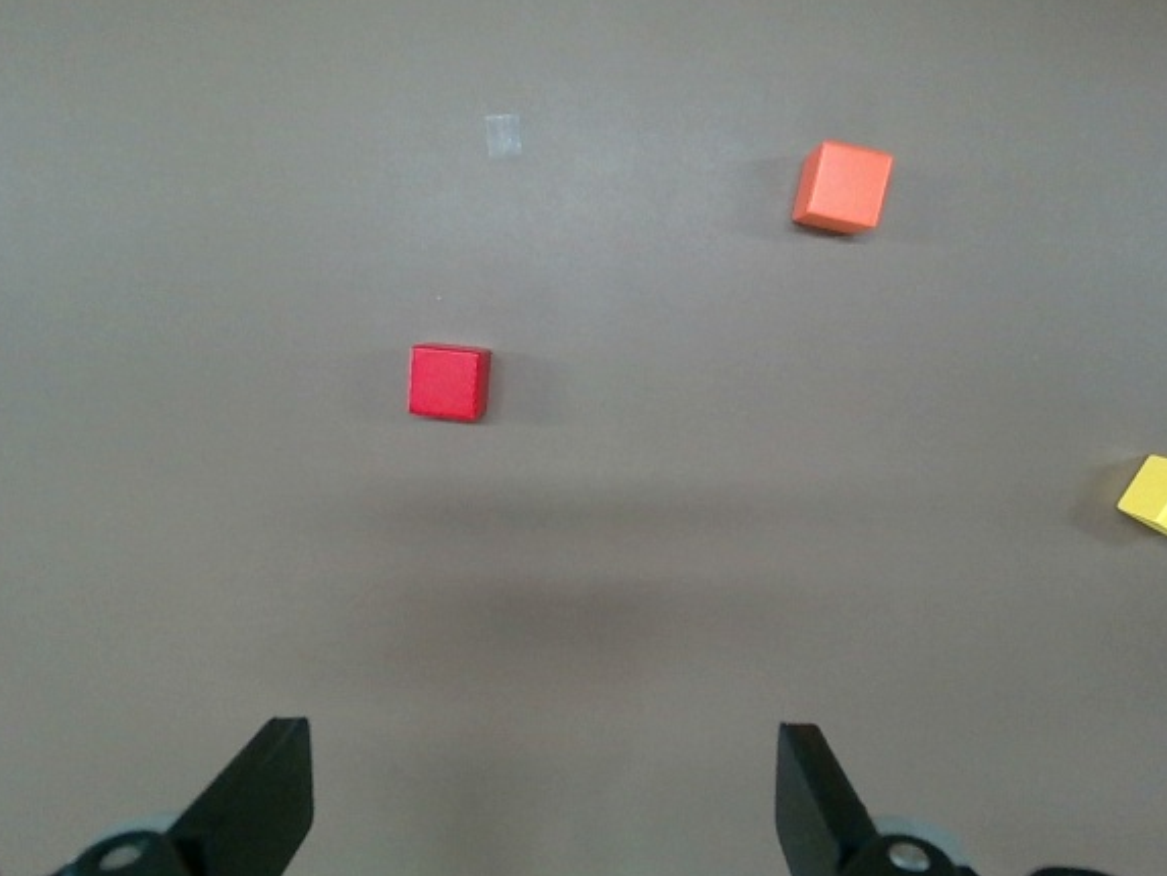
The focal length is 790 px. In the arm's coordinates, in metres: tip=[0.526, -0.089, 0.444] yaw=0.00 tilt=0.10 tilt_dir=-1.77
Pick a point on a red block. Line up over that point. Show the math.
Red block: pixel (449, 375)
Spot straight below the gripper: (595, 411)
Error right in the image ≈ -0.101 m
Error up in the image ≈ 0.035 m
Image right, in the arm's axes = (cos(yaw), sin(yaw)) = (cos(0.00), sin(0.00)) = (1.000, 0.000)
Image up, in the arm's axes = (-sin(yaw), cos(yaw)) = (0.000, 1.000)
Move = error right * image right + error up * image up = -0.101 * (1.000, 0.000) + 0.035 * (0.000, 1.000) = (-0.101, 0.035) m
Target = tip + move = (0.526, -0.089) + (-0.101, 0.035) = (0.425, -0.054) m
Length of the move = sqrt((-0.101)^2 + 0.035^2) = 0.107 m
Lined up before moving (within 0.02 m)? 0.107 >= 0.02, so no
